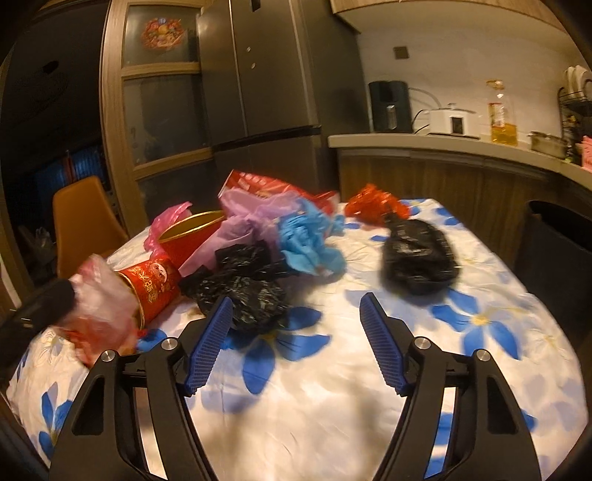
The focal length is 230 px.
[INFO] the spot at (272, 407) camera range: 0.128 m
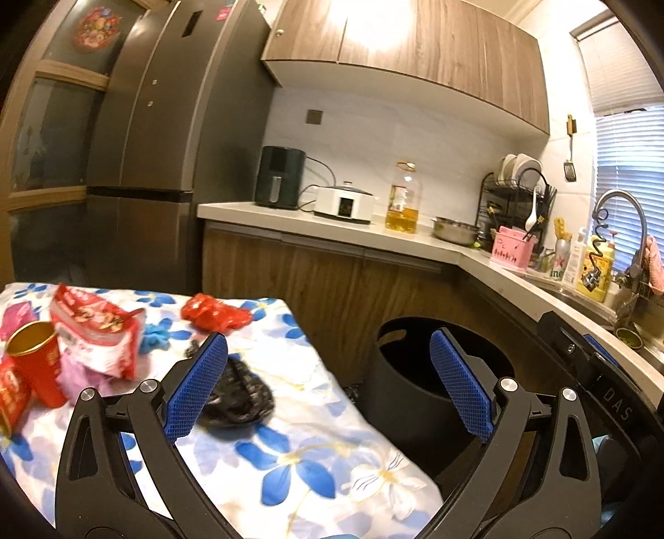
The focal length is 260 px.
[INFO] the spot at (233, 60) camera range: 0.717 m
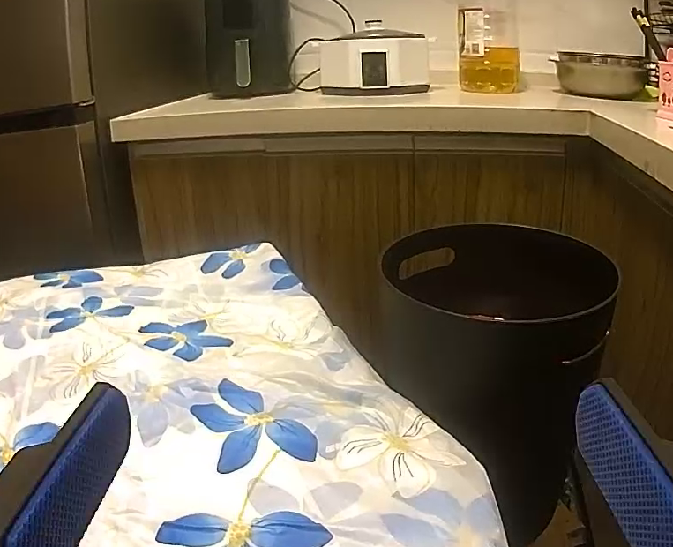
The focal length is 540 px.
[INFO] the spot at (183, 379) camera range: 0.451 m
